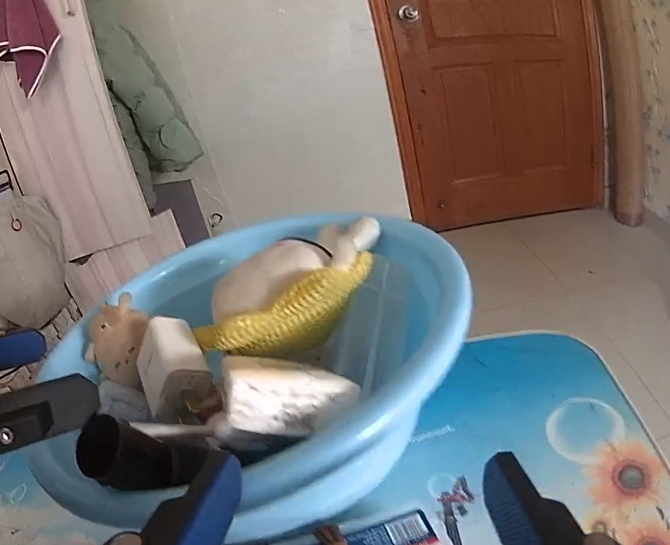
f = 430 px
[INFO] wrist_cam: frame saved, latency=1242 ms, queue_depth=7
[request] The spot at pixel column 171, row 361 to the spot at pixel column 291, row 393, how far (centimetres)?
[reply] 8.5 centimetres
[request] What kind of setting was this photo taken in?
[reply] It was taken indoors, in a room with a tiled floor and pale walls.
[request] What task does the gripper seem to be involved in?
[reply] It seems to be picking up or sorting assorted items in and around a container.
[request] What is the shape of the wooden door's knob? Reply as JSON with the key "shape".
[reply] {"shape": "round"}
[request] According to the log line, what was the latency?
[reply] The latency was 1242 ms.
